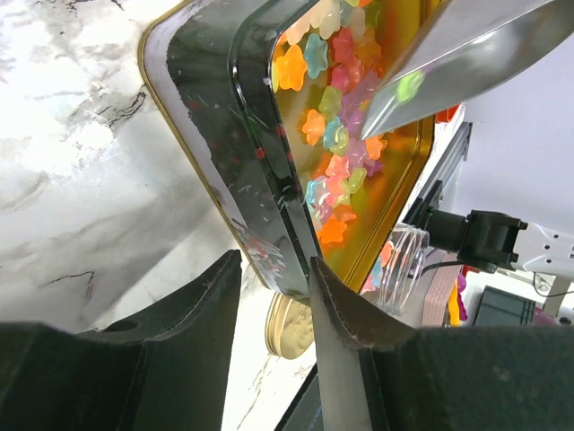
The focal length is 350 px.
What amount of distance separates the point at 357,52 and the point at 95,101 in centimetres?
16.5

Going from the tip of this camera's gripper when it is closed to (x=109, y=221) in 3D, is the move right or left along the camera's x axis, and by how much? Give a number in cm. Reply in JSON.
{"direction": "left", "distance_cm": 5.9}

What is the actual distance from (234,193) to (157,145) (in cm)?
3.6

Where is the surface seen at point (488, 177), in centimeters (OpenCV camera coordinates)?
(45.2, -9.6, 79.1)

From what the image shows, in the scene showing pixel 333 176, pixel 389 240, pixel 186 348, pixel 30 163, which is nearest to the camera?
pixel 186 348

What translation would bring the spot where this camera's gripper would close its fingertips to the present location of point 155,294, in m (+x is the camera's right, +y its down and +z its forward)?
(-0.053, 0.014, 0.005)

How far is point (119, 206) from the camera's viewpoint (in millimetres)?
128

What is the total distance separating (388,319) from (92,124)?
107 mm

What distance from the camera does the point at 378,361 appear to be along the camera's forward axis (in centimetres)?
4.4

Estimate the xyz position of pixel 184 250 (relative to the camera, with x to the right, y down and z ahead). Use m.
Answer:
(-0.048, 0.014, 0.162)

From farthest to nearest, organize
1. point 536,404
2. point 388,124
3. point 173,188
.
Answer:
point 388,124
point 173,188
point 536,404

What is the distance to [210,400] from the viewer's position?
0.091 m

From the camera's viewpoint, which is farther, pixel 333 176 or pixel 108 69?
pixel 333 176

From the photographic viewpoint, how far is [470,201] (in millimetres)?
860

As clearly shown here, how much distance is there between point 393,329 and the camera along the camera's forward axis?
7.3cm

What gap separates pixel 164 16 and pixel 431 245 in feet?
1.822

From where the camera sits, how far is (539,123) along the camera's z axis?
2.182 feet

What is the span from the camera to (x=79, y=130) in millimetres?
110

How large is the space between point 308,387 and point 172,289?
249 millimetres

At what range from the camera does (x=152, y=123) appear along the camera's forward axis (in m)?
0.131

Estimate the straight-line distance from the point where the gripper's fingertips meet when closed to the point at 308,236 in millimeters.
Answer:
19

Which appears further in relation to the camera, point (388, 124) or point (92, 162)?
point (388, 124)

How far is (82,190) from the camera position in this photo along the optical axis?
0.116m

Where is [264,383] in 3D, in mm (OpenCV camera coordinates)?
(-19, 125, 267)

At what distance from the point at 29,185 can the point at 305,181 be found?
0.144 metres

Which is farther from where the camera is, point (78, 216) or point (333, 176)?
point (333, 176)

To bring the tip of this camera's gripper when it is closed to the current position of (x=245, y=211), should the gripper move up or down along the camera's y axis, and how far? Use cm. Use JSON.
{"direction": "up", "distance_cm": 2.3}
